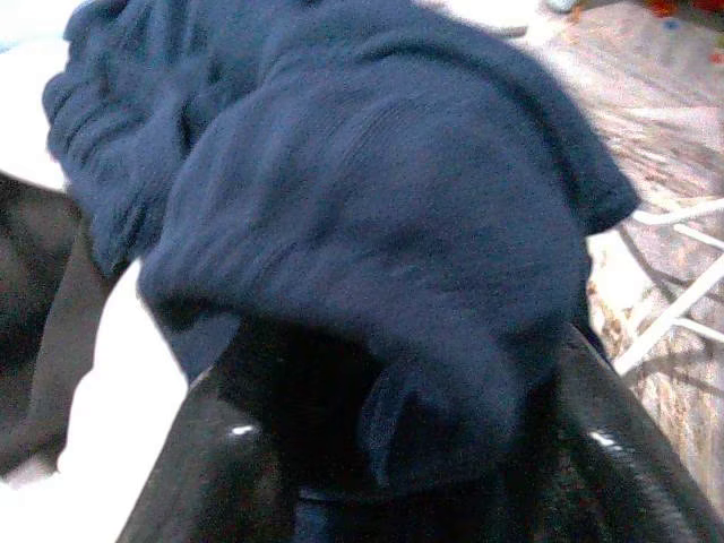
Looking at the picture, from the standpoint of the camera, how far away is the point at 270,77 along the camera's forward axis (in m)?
0.084

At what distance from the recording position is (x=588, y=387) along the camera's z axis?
60mm

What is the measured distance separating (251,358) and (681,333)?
112.0 cm

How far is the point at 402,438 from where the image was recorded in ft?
0.223

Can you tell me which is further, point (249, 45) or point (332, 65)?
point (249, 45)

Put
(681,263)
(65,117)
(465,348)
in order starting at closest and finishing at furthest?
(465,348)
(65,117)
(681,263)

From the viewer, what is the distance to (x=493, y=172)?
6.1 cm

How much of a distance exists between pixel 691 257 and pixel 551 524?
1.226m

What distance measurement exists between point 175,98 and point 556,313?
94 mm

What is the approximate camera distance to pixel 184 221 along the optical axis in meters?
0.069

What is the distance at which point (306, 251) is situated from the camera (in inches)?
2.37

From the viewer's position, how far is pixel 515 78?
0.068 metres

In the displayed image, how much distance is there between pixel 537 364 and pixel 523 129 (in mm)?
35

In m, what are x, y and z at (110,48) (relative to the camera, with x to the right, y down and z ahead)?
(-0.070, -0.062, 0.127)

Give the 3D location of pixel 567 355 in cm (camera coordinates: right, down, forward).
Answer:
(2.7, 1.2, 6.1)

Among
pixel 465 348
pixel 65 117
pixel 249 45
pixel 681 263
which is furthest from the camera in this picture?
pixel 681 263

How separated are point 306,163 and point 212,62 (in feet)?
0.201

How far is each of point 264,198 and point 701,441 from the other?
3.514 ft

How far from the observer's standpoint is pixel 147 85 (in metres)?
0.115

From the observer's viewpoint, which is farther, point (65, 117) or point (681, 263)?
point (681, 263)

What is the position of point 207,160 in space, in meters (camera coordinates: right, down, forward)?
(-0.024, -0.017, 0.071)

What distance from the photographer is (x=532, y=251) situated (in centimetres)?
6.0

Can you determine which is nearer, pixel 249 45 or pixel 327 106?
pixel 327 106
